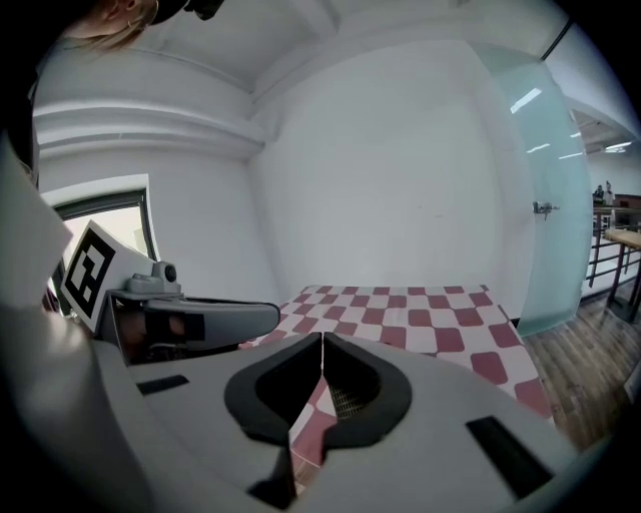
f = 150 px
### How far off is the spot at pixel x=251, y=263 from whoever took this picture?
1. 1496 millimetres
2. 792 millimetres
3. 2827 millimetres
1.

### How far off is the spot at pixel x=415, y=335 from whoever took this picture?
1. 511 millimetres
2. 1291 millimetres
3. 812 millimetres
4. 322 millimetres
4.

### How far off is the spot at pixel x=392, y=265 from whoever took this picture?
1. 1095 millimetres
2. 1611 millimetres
1.

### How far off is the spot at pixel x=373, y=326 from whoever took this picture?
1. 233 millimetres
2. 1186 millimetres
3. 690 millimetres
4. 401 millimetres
4.

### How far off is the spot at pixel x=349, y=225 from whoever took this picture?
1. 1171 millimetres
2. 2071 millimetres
1.

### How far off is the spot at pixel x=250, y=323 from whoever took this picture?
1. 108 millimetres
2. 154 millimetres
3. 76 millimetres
1.

